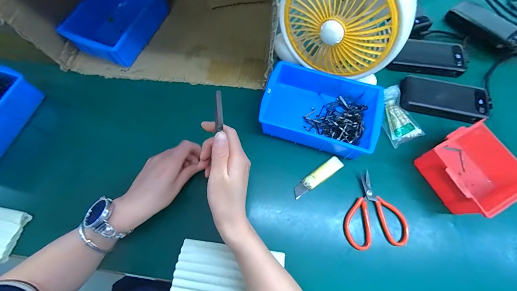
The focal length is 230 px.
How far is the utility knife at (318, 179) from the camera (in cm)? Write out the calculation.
Edges: (294, 194), (339, 160)
Physical size parallel to the image plane ≈ 10.3 cm
Size in the image = √((339 − 294)² + (194 − 160)²) = 56 px
Distance from the camera = focal length × physical size ÷ size in the image = 230 × 10.3 ÷ 56 = 42.3 cm
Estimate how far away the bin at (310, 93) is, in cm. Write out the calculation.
Edges: (262, 96), (381, 126)
Physical size parallel to the image plane ≈ 22.7 cm
Size in the image = √((381 − 262)² + (126 − 96)²) = 123 px
Distance from the camera = focal length × physical size ÷ size in the image = 230 × 22.7 ÷ 123 = 42.4 cm
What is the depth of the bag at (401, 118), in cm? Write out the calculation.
Edges: (385, 88), (411, 139)
Physical size parallel to the image plane ≈ 11.1 cm
Size in the image = √((411 − 385)² + (139 − 88)²) = 57 px
Distance from the camera = focal length × physical size ÷ size in the image = 230 × 11.1 ÷ 57 = 44.8 cm
